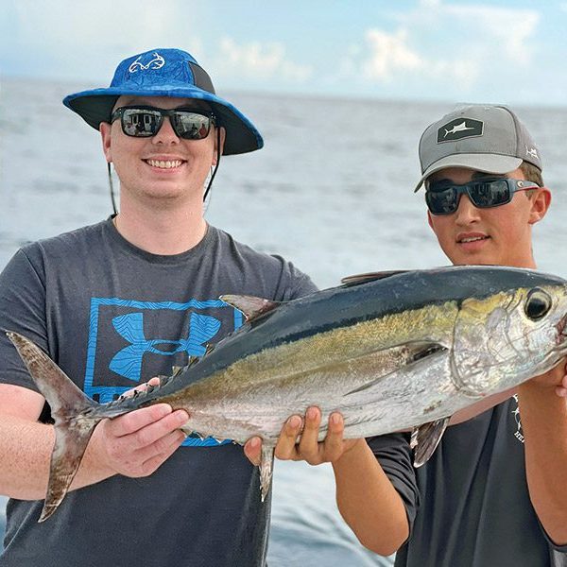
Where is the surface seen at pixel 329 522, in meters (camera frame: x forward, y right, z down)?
(5.92, 0.31, 1.59)

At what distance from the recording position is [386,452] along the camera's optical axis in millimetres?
3258

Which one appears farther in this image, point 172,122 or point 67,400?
point 172,122

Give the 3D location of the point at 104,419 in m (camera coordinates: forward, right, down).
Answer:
(2.75, -0.55, 0.42)

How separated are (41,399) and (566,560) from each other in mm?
1917

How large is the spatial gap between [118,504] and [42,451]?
379 mm

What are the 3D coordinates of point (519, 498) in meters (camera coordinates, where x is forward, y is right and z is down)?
(3.10, 0.82, 0.75)

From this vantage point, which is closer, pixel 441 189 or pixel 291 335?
pixel 291 335

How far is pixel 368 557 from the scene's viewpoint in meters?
5.48

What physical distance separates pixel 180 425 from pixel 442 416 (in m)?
0.79

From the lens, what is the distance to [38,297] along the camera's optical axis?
10.5 ft

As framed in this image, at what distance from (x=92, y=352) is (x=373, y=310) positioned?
45.9 inches

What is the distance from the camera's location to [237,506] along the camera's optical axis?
3.24m

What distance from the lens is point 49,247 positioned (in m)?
3.29

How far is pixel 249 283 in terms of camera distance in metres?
3.41

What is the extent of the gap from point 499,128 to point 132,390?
5.66 ft

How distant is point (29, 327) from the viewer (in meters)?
3.12

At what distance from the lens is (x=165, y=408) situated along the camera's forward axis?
2678 millimetres

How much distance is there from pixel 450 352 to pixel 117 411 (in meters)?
1.04

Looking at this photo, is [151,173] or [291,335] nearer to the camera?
[291,335]

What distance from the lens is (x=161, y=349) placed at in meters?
3.24
